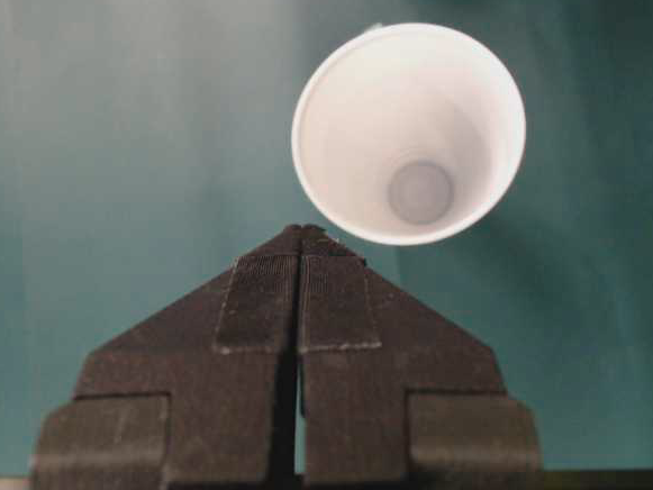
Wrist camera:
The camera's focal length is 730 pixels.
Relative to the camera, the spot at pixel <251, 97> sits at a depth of 13 inches.
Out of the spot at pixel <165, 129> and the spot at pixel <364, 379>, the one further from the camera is the spot at pixel <165, 129>.
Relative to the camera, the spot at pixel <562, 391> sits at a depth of 12 inches.
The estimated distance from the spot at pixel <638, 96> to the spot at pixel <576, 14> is 2 inches.
